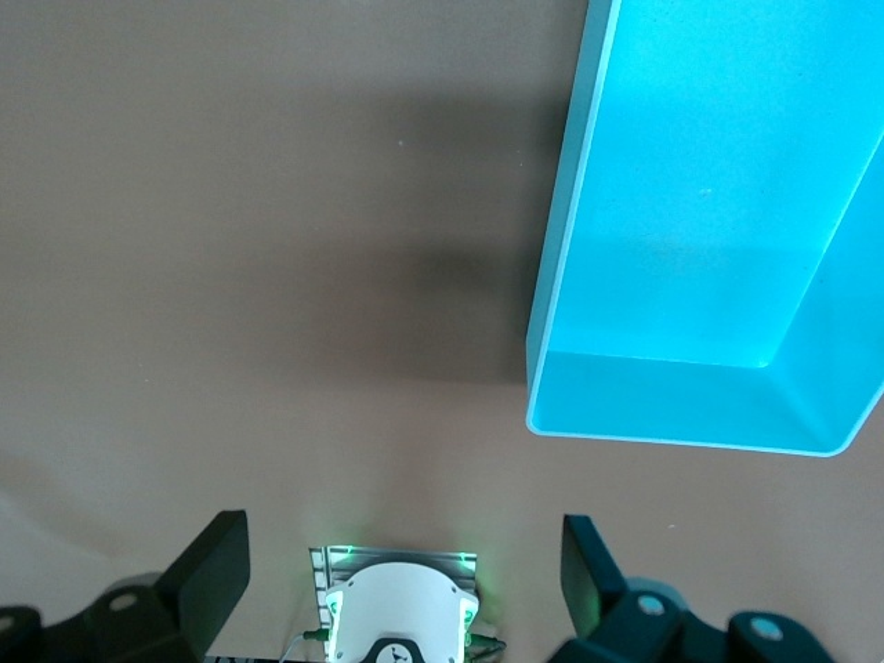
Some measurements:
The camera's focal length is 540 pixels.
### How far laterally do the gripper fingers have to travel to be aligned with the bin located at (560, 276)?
That's 8.3 cm to the right.

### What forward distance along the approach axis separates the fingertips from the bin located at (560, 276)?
Approximately 17.6 cm.

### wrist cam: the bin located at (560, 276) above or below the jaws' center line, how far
Jog 7.5 cm up.

